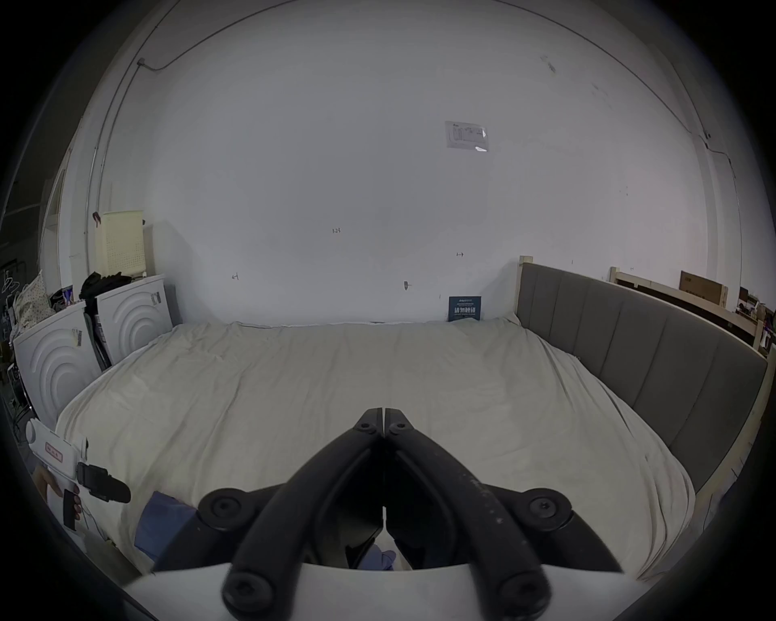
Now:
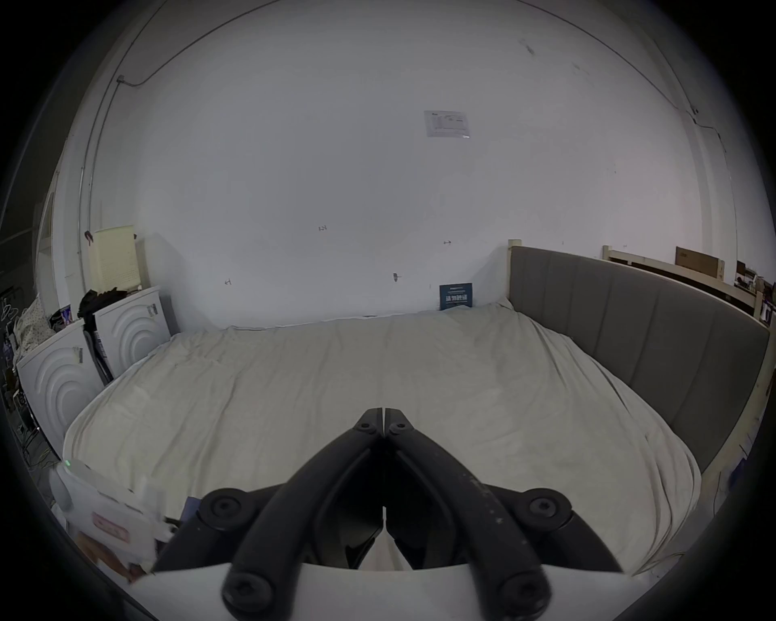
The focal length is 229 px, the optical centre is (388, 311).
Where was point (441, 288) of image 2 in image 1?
[451, 299]
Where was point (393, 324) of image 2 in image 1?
[402, 333]
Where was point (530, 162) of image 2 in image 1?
[546, 180]
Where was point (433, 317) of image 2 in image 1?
[442, 327]
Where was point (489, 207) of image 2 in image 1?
[503, 222]
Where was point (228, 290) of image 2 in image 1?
[235, 285]
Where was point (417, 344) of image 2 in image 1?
[426, 355]
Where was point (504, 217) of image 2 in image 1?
[517, 233]
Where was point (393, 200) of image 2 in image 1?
[410, 208]
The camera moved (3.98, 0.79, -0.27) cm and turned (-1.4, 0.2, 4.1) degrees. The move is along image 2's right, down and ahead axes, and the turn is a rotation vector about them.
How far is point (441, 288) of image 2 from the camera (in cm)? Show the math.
In image 1: (451, 299)
Lens distortion: small
Without the rotation = (451, 299) rotated by (1.4, -0.2, -4.1) degrees = (449, 289)
Parallax in x = 449 − 441 = 8 px, too small to triangulate
Depth ≈ 116.9 cm
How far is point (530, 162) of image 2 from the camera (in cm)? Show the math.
In image 1: (546, 180)
Lens distortion: too large to triangulate
Depth ≈ 94.1 cm
